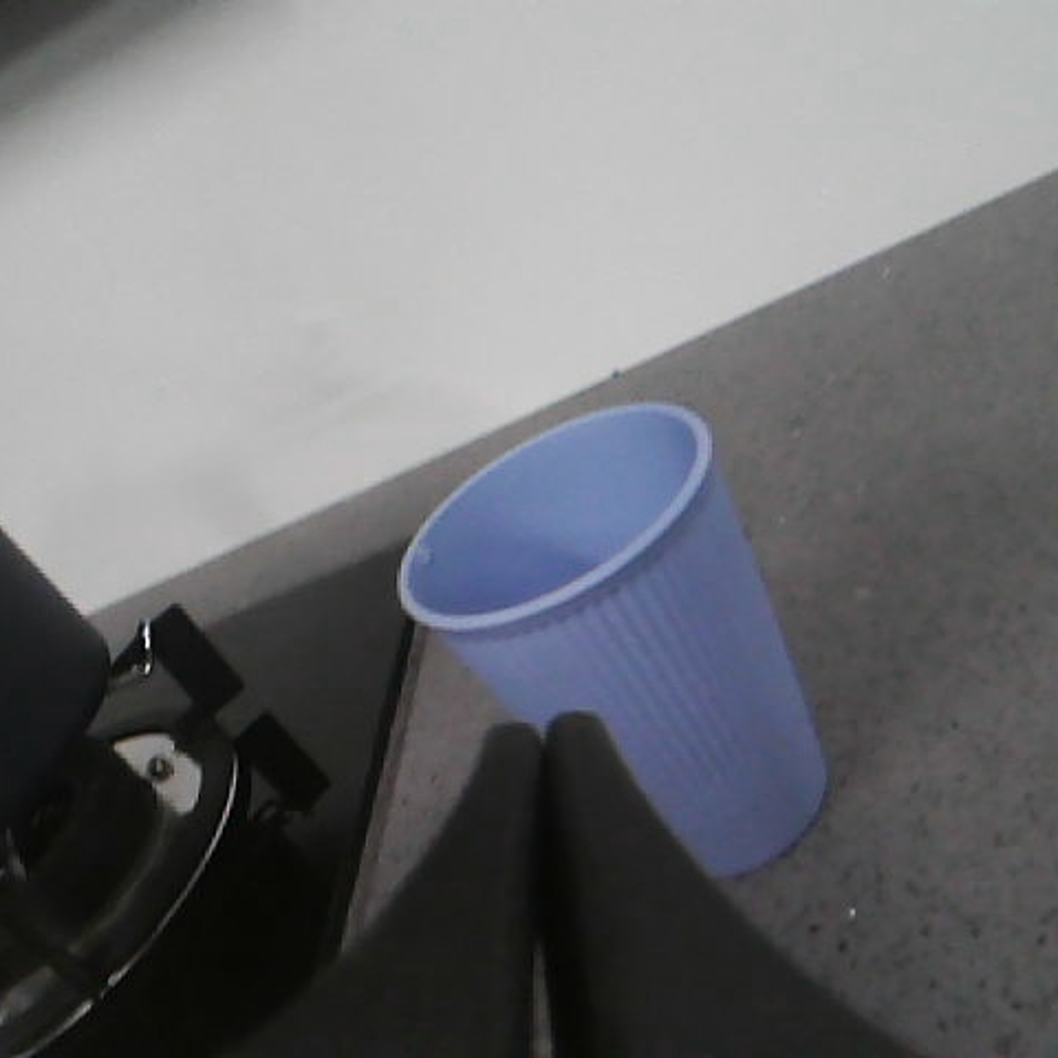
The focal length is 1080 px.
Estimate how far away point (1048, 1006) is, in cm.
21.4
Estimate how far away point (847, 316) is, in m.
0.502
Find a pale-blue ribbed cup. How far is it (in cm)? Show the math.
Location: (580, 516)
Opposite edges: (498, 462), (826, 775)
Apparent size = sqrt((826 - 498)**2 + (775 - 462)**2) = 453 px
Actual size ~ 11.8 cm
Distance = focal length * actual size / apparent size = 1080 * 11.8 / 453 = 28.1 cm
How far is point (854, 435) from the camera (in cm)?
42.0
